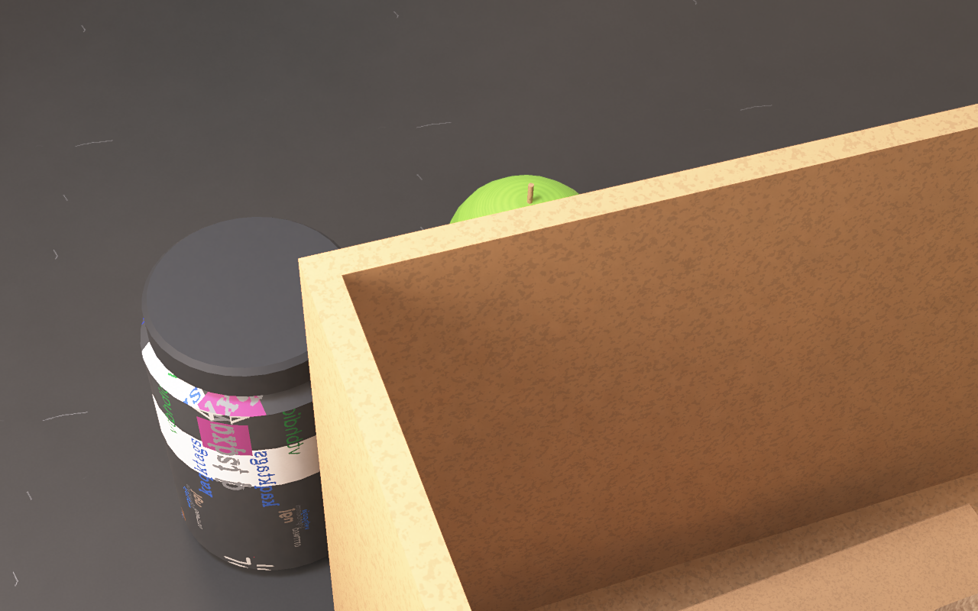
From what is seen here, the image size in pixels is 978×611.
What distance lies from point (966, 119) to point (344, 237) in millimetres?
341

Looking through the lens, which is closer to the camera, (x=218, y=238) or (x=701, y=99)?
(x=218, y=238)

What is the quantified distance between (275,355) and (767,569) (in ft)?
0.745

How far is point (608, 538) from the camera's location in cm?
51.0

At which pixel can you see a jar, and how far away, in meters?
(238, 389), 0.453 meters

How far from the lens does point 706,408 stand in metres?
0.465

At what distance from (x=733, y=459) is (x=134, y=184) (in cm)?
35.2

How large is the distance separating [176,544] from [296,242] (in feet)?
0.483

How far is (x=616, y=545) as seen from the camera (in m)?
0.516

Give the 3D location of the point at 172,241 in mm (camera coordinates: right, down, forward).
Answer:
(-156, -31, 661)

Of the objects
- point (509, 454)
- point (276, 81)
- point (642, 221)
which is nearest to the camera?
point (642, 221)

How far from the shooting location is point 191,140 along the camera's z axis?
0.711 meters

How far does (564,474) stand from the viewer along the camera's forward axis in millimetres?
465

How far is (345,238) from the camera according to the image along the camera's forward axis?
667 millimetres

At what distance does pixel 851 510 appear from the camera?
56.7 cm

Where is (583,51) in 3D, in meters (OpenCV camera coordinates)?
(0.054, -0.146, 0.773)

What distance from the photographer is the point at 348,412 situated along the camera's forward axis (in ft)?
1.092

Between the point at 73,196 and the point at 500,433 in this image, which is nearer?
the point at 500,433
